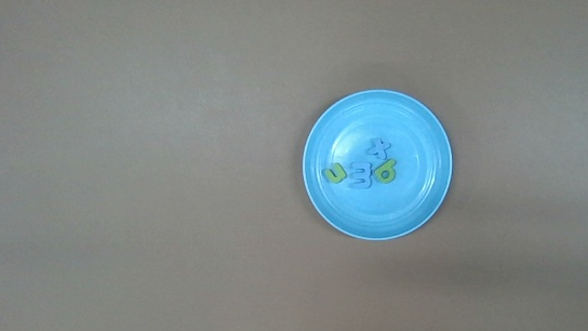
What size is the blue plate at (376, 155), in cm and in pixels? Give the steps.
True size ≈ 20.0 cm
Edges: (324, 217), (431, 111)
Size in pixels = √((431 − 324)² + (217 − 111)²) = 151 px
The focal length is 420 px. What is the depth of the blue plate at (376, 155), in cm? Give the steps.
Depth = focal length × true size ÷ size in pixels = 420 × 20.0 ÷ 151 = 55.6 cm
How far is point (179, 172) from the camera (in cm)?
59.1
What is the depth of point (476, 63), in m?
0.561
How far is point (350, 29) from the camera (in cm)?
55.5
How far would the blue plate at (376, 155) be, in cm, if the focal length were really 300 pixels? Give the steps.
Depth = focal length × true size ÷ size in pixels = 300 × 20.0 ÷ 151 = 39.7 cm
